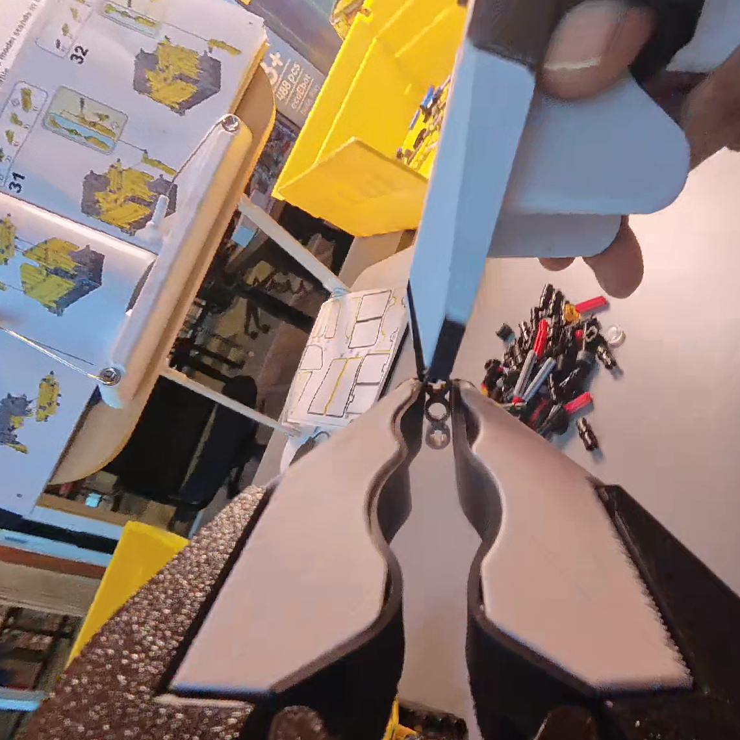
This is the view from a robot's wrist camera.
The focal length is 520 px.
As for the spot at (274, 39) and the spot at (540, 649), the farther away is the spot at (274, 39).
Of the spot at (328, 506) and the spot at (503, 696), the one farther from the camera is the spot at (328, 506).
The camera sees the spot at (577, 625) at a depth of six centimetres.
